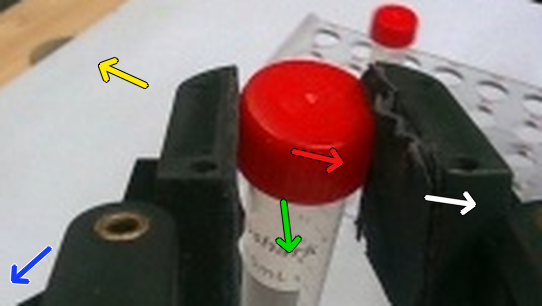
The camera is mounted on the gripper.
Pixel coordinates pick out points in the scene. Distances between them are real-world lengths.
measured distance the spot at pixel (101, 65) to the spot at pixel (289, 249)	39.0 cm
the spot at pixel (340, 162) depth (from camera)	9.0 cm
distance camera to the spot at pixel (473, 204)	7.6 cm
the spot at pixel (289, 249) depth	10.3 cm
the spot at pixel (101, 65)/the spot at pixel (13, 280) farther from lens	The spot at pixel (101, 65)
